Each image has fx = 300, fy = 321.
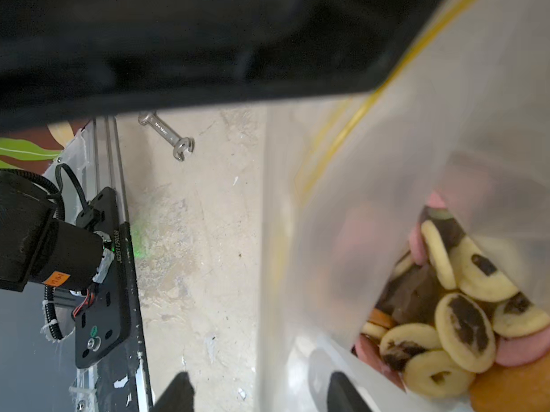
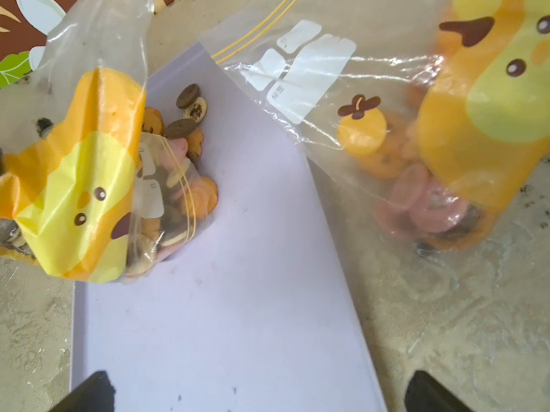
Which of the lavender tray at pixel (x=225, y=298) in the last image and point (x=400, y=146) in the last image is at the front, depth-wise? Point (x=400, y=146) in the last image is nearer the lens.
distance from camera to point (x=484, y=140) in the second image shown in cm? 15.7 centimeters or so.
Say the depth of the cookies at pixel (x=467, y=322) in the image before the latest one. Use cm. 12.9 centimeters, roughly.
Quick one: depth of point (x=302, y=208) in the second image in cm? It's roughly 22.8 centimeters from the lens.
